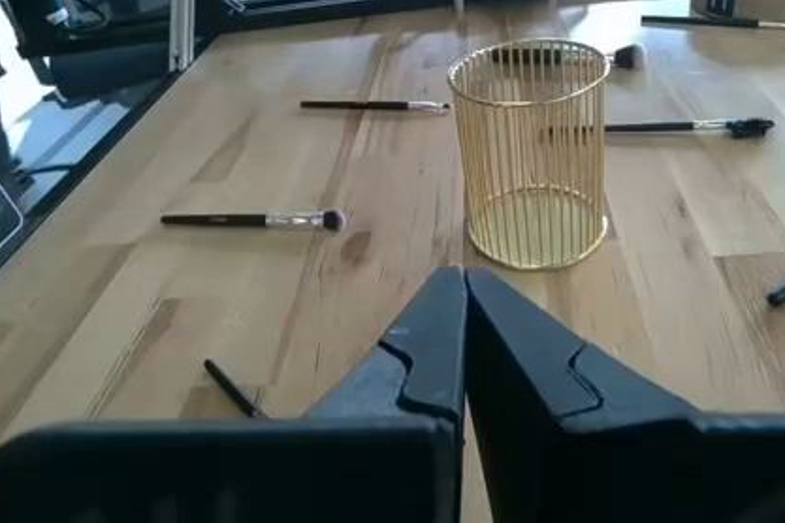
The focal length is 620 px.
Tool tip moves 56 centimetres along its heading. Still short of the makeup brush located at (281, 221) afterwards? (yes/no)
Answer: No
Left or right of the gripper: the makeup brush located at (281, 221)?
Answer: I'd say left.
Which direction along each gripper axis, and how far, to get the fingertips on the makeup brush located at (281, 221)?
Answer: It's 9.8 centimetres left, 10.8 centimetres down and 27.5 centimetres forward.
